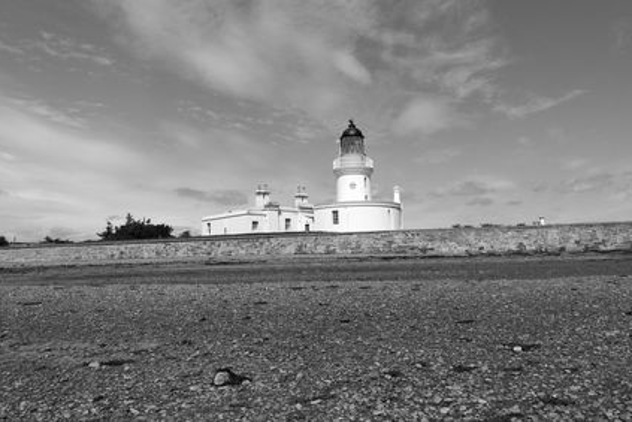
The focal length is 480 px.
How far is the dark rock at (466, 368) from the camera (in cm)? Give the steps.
Opposite edges: (452, 368), (477, 368)
True size ~ 26.6 cm
Size in the image = 477 - 452 = 25 px
Distance = focal length * true size / size in the image = 480 * 26.6 / 25 = 510.7 cm
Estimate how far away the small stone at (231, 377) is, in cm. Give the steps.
Opposite edges: (211, 382), (251, 379)
True size ~ 41.2 cm
Size in the image = sqrt((251 - 211)**2 + (382 - 379)**2) = 40 px
Distance = focal length * true size / size in the image = 480 * 41.2 / 40 = 494.4 cm
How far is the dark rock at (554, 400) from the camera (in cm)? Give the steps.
Opposite edges: (538, 398), (574, 403)
True size ~ 31.2 cm
Size in the image = sqrt((574 - 538)**2 + (403 - 398)**2) = 36 px
Distance = focal length * true size / size in the image = 480 * 31.2 / 36 = 416.0 cm
